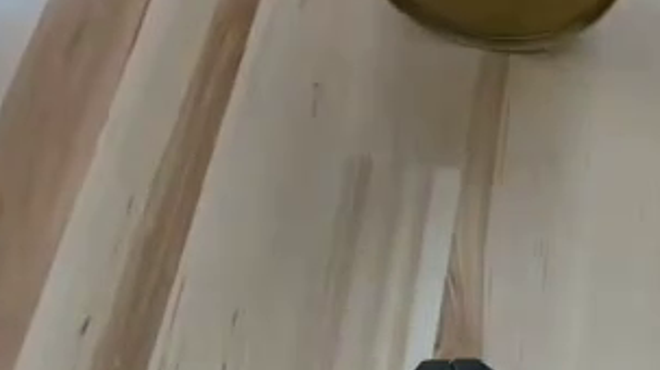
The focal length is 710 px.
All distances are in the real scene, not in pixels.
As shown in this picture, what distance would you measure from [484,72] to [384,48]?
0.126 ft

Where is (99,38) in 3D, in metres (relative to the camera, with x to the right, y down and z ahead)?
(-0.089, -0.056, 0.291)

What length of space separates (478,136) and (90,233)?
0.137 meters

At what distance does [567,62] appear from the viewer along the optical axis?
251 mm

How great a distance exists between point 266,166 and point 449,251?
7.1 cm

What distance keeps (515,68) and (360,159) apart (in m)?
0.065

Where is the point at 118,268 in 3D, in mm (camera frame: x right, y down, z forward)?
(-70, 29, 241)

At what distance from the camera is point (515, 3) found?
0.240 meters

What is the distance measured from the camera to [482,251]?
0.223 m

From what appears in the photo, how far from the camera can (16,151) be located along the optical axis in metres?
0.271

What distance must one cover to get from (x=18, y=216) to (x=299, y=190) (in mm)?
100

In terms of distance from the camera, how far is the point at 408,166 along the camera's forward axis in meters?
0.242

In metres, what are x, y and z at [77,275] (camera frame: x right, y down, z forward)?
(-0.084, 0.031, 0.243)

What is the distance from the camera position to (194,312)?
0.751 feet

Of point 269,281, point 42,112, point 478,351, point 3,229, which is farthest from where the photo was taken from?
point 42,112

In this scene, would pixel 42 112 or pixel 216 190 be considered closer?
pixel 216 190

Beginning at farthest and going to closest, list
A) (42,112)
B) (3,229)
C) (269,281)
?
(42,112), (3,229), (269,281)

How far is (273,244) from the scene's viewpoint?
236 mm

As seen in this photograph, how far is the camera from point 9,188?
10.40 inches

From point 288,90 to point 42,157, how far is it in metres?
0.093

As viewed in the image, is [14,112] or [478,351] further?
[14,112]

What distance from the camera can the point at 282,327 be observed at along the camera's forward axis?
22.2 cm

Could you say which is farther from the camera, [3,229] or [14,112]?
[14,112]
